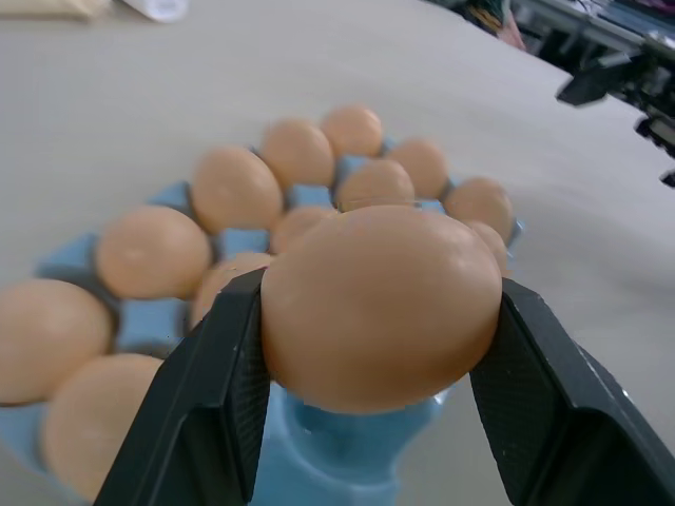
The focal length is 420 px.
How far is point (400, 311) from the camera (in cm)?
7.1
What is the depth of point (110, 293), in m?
0.14
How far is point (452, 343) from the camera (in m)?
0.07
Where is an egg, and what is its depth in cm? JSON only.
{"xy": [381, 311], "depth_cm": 7.1}
